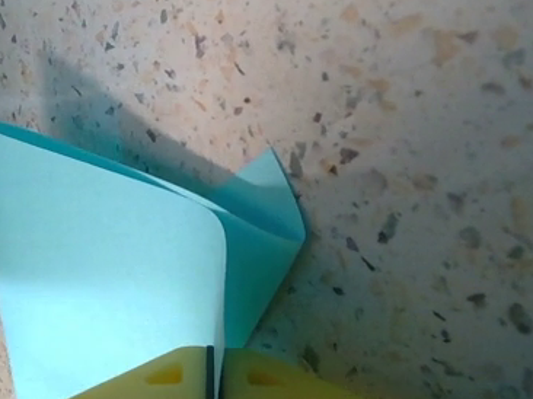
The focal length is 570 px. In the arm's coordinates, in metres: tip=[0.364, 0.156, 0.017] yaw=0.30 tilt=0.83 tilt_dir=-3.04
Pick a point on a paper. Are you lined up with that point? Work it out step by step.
Paper: pixel (105, 278)
Going straight down, the gripper lands at: (259, 352)
Offset right in the image ≈ -0.038 m
Offset up in the image ≈ 0.002 m
Image right, in the arm's axes = (cos(yaw), sin(yaw)) = (cos(0.30), sin(0.30)) = (0.955, 0.296)
Image up, in the arm's axes = (-sin(yaw), cos(yaw)) = (-0.296, 0.955)
Move = offset right × image right + offset up × image up = -0.038 × (0.955, 0.296) + 0.002 × (-0.296, 0.955) = (-0.037, -0.009) m
Target = tip + move = (0.364, 0.156) + (-0.037, -0.009) = (0.327, 0.147) m
Distance to move = √((-0.037)² + (-0.009)²) = 0.038 m
Lined up (within 0.02 m)? 0.038 ≥ 0.02, so no
